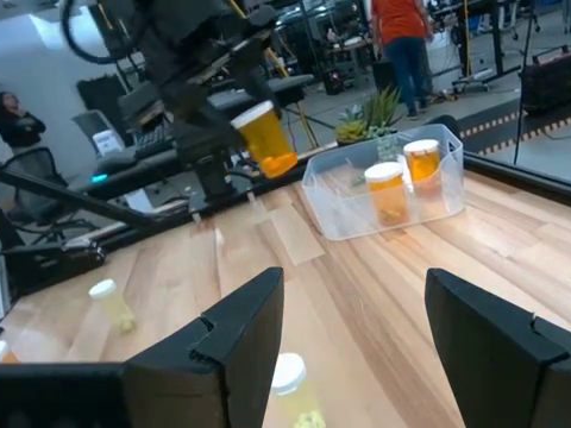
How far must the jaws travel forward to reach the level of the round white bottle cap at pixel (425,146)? Approximately 0.414m
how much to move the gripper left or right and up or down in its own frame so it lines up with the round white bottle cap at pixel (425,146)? Right: 0.124m / down: 0.038m
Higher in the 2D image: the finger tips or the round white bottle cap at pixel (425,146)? The round white bottle cap at pixel (425,146)
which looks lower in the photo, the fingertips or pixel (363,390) Pixel (363,390)
